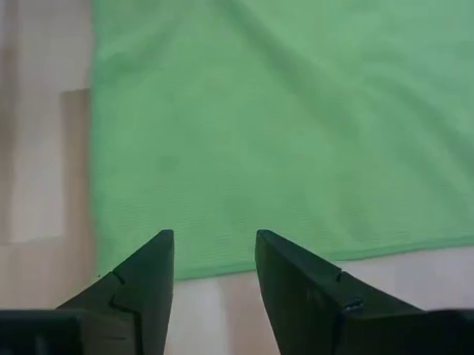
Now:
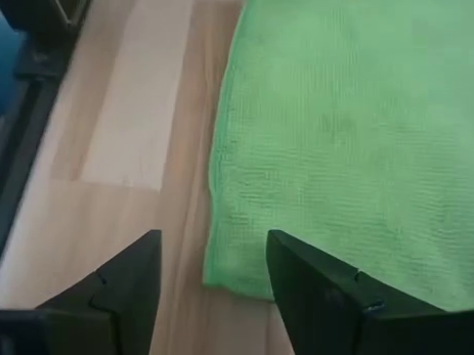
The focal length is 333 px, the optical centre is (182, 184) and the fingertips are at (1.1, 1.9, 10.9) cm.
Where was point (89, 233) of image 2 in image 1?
[25, 278]
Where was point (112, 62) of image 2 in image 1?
[10, 154]
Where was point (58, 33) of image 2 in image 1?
out of view
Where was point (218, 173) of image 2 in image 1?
[99, 215]
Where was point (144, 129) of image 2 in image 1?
[46, 198]
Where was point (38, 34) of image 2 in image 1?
out of view
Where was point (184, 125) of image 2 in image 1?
[73, 188]
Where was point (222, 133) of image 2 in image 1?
[98, 187]
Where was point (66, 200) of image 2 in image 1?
[3, 259]
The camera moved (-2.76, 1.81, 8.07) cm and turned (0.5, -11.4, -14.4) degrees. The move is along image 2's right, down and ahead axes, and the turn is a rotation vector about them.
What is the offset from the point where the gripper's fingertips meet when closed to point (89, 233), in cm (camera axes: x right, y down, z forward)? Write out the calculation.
In image 1: (25, 278)
Lens distortion: small
With the camera's turn undone = (25, 278) rotated by (-0.5, 11.4, 14.4) degrees = (82, 243)
Shift in y = 243 - 233 = 10 px
Pixels from centre = 243 - 184 = 59 px
Depth = (focal length × move down - pixels from centre × move ahead) / shift = (333 × 1.81 - 59 × 8.07) / 10 = (602.73 - 476.13) / 10 = 126.6 / 10 = 12.7 cm
Right of the camera = (x - centre x) × depth / focal length = (89 - 182) × 12.7 / 333 = -3.5 cm
Down from the camera = (y - centre y) × depth / focal length = (233 - 184) × 12.7 / 333 = 1.9 cm
Offset = (right, down, depth) - fingertips = (-3.5, 1.9, 12.7) - (1.1, 1.9, 10.9) = (-4.6, 0.0, 1.8) cm
Between the fingers? no
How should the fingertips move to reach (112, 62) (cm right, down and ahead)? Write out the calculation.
In image 1: (10, 154)
Lens distortion: small
With the camera's turn undone = (10, 154) rotated by (-0.5, 11.4, 14.4) degrees = (98, 128)
Shift in y = 128 - 62 = 66 px
Pixels from centre = 128 - 184 = -56 px
Depth = (focal length × move down - pixels from centre × move ahead) / shift = (333 × 1.81 - (-56) × 8.07) / 66 = (602.73 - (-451.92)) / 66 = 1054.65 / 66 = 16.0 cm
Right of the camera = (x - centre x) × depth / focal length = (112 - 182) × 16.0 / 333 = -3.4 cm
Down from the camera = (y - centre y) × depth / focal length = (62 - 184) × 16.0 / 333 = -5.9 cm
Offset = (right, down, depth) - fingertips = (-3.4, -5.9, 16.0) - (1.1, 1.9, 10.9) = (-4.5, -7.8, 5.1) cm
Between the fingers? no
